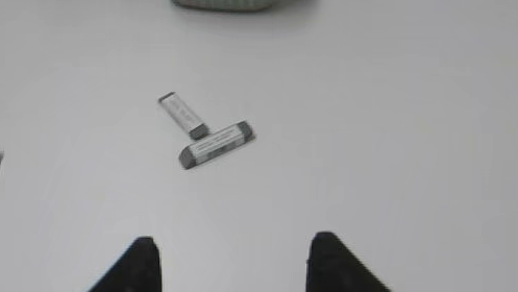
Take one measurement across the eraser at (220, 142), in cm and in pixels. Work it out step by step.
True size: about 6.4 cm
Edge pixels: (180, 161), (251, 129)
Size in pixels = sqrt((251 - 180)^2 + (161 - 129)^2) = 78 px
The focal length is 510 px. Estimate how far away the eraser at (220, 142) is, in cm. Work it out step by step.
Depth = focal length * true size / size in pixels = 510 * 6.4 / 78 = 41.8 cm
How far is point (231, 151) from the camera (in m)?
0.418
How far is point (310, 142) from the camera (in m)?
0.418
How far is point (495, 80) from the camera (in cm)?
44.1
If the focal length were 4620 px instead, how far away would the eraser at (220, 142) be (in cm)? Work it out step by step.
Depth = focal length * true size / size in pixels = 4620 * 6.4 / 78 = 379.1 cm
